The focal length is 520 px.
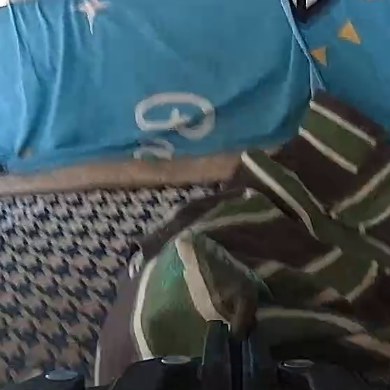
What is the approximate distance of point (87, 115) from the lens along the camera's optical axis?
1.643ft

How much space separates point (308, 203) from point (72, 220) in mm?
202

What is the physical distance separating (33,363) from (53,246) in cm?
12.0

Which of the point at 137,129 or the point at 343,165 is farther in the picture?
the point at 137,129

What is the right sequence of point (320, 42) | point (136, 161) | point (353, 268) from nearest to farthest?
1. point (353, 268)
2. point (320, 42)
3. point (136, 161)

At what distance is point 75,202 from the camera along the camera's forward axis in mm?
471

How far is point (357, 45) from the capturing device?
427 millimetres

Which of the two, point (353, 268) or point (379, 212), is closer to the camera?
point (353, 268)

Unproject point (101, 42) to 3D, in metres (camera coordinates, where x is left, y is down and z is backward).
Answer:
(0.089, -0.144, -0.478)

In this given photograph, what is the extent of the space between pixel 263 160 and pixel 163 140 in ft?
0.364

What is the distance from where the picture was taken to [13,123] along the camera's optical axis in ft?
1.721

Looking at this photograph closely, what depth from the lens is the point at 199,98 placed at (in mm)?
472

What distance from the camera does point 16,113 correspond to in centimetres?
51.9

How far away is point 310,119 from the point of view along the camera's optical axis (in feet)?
1.434

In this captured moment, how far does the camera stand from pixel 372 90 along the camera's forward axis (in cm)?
43.5

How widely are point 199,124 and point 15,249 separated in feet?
0.649

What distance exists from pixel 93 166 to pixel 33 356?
21.1cm

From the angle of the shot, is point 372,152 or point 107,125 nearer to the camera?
point 372,152

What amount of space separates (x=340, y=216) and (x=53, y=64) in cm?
30.9

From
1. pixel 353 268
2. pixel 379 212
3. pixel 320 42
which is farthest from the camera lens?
pixel 320 42

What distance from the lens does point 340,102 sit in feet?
1.389

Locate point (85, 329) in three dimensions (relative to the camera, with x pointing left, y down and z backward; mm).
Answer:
(74, 90, -341)

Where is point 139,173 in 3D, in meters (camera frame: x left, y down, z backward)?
(0.050, -0.020, -0.475)
